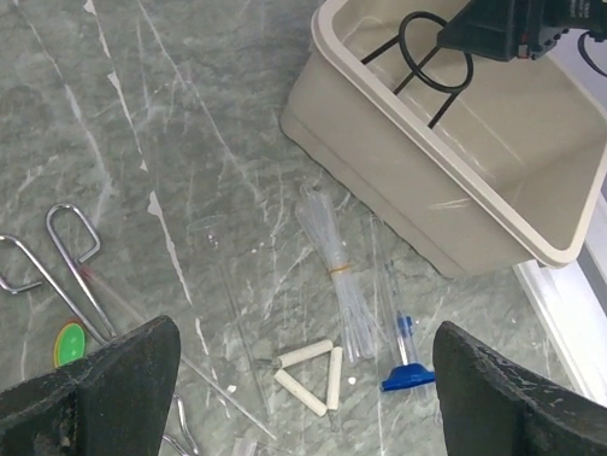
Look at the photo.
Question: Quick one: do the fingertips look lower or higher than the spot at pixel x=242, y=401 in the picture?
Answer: Higher

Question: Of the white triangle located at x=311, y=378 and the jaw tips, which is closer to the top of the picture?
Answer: The jaw tips

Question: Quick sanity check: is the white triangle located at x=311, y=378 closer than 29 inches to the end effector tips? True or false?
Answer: True

